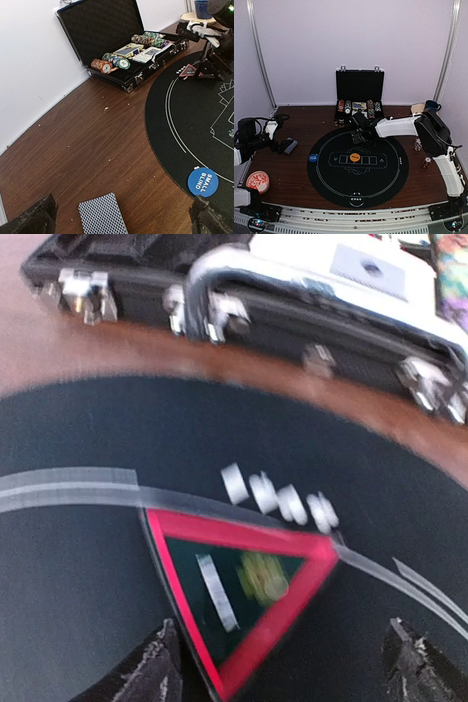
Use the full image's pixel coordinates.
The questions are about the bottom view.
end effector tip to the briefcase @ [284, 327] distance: 108 millimetres
